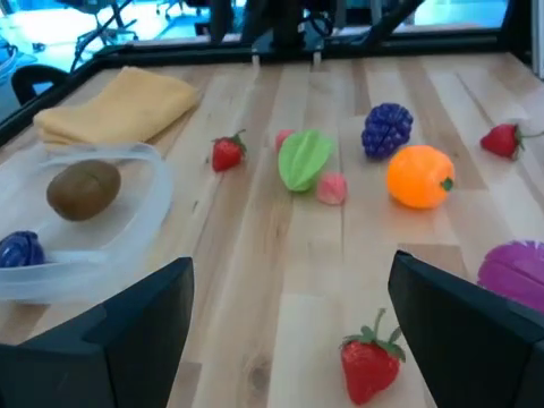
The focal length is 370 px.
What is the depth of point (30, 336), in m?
0.258
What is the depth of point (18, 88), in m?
0.615
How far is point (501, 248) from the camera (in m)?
0.230
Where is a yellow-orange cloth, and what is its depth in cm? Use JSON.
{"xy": [144, 100], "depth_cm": 49.5}
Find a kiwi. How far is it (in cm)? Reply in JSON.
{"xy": [84, 187], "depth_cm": 31.7}
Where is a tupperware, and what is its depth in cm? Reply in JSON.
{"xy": [66, 275], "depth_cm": 24.0}
